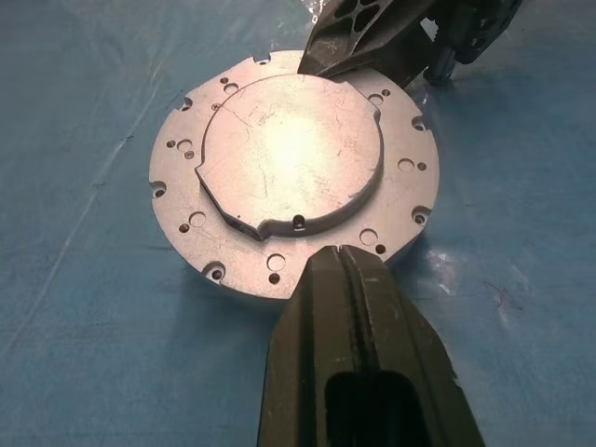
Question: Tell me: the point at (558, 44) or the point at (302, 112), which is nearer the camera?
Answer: point at (302, 112)

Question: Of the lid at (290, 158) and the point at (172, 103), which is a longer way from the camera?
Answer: point at (172, 103)

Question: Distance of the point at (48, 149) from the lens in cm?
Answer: 20.3

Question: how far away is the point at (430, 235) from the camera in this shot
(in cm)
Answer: 13.1

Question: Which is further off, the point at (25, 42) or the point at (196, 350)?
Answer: point at (25, 42)

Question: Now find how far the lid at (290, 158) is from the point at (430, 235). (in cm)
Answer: 5.8

